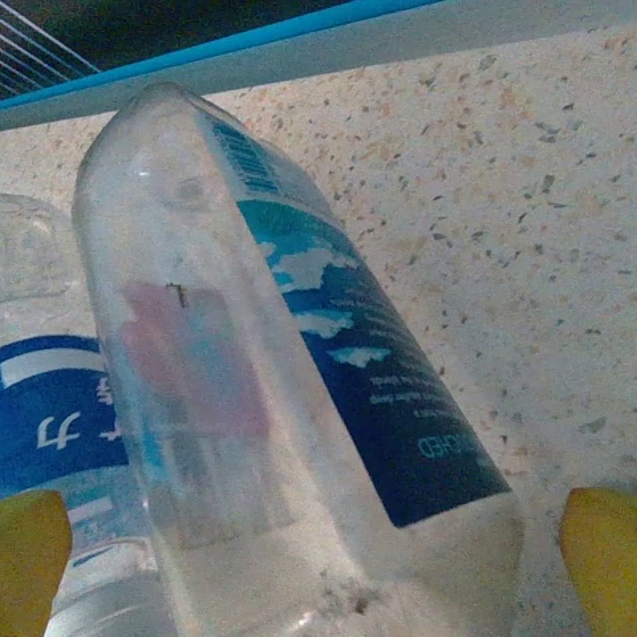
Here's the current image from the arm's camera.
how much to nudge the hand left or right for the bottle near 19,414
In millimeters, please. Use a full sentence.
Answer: The off-center distance of the bottle near 19,414 from the gripper centerline is 71 mm to the left.
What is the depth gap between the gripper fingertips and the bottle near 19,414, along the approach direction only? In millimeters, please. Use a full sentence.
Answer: The forward distance from the fingertips along the tool axis to the bottle near 19,414 is 33 mm.
